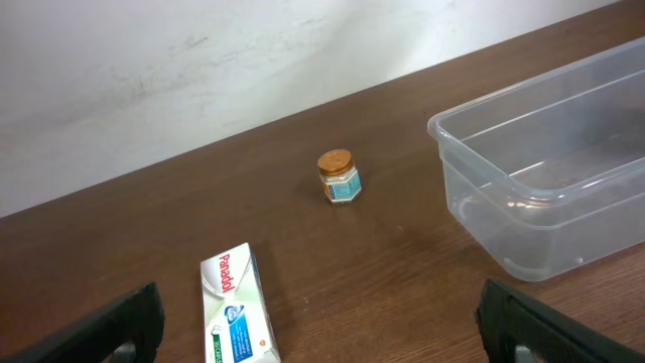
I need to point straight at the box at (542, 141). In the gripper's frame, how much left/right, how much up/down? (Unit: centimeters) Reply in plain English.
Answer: In gripper coordinates, pointing the fingers straight at the box at (542, 141) calls for a shift of 22.2 cm right and 3.5 cm down.
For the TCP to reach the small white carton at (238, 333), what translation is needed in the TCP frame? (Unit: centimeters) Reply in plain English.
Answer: 6.4 cm left, 14.0 cm down and 10.1 cm forward in the gripper frame.
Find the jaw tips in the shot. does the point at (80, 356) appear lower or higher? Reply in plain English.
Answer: The point at (80, 356) is lower in the shot.
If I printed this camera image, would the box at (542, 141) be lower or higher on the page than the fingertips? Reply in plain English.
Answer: The box at (542, 141) is higher in the camera image.
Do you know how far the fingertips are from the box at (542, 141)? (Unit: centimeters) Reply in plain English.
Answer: Around 33.0 cm, I'd say.
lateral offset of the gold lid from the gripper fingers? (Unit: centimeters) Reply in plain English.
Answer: From here, 1.3 cm right.
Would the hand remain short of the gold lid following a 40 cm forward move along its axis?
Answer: no
